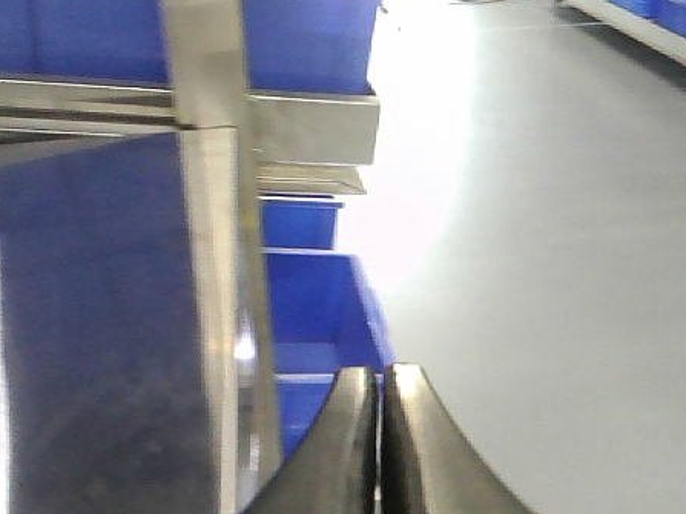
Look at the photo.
Next, the distance between pixel column 105, row 75 and pixel column 488, row 502. Use centimetres.
~73.7cm

From pixel column 257, row 476, how far is pixel column 186, row 367 (centimetres)?
~6.9cm

Depth of pixel column 105, row 75 from the viewer (centimetres)?
~74.4cm

